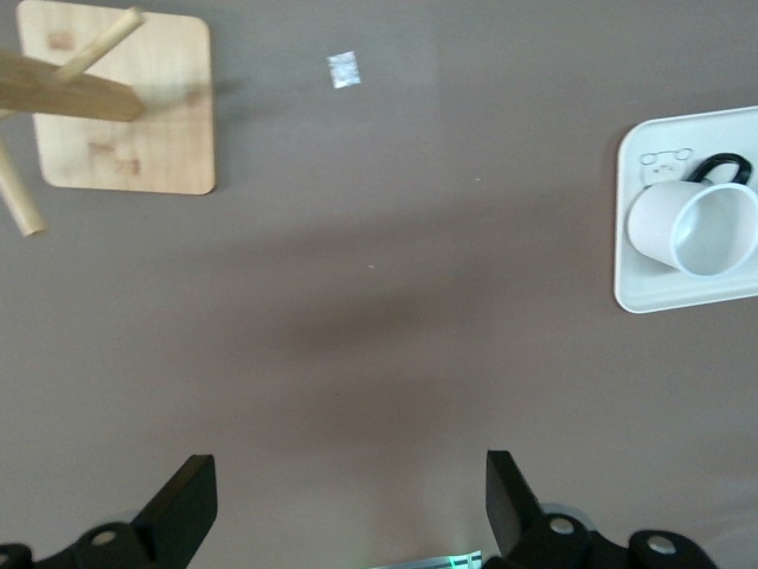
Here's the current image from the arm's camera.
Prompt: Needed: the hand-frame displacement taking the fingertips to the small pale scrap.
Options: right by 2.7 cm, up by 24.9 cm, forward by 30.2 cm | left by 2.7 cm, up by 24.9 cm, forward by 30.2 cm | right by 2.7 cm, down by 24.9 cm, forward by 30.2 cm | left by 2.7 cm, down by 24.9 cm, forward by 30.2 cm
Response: left by 2.7 cm, up by 24.9 cm, forward by 30.2 cm

